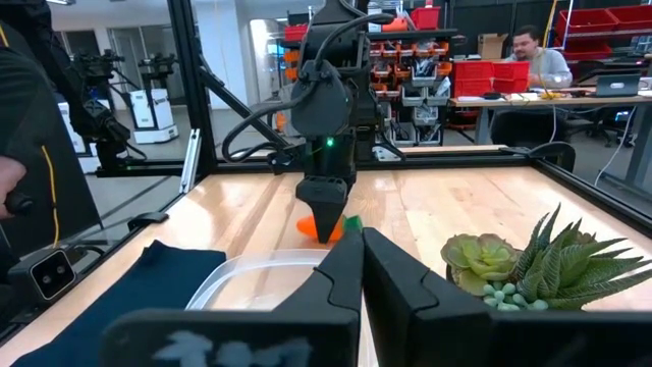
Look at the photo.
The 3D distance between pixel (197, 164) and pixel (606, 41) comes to 4.47 metres.
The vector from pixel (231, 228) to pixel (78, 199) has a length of 2.09 metres.
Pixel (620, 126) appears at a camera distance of 3.01 metres.
